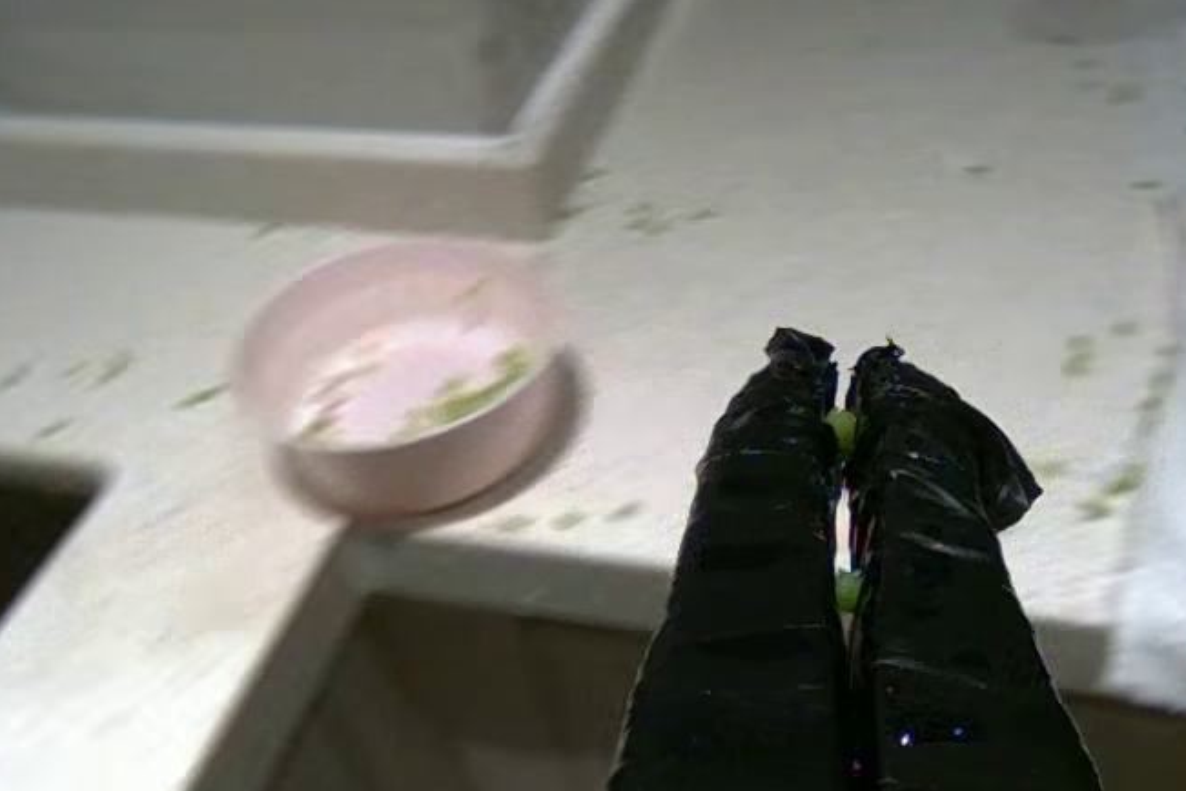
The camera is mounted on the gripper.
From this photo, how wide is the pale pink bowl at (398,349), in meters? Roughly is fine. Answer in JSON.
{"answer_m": 0.11}
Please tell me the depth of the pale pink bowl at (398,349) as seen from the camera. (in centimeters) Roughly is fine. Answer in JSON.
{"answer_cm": 48}
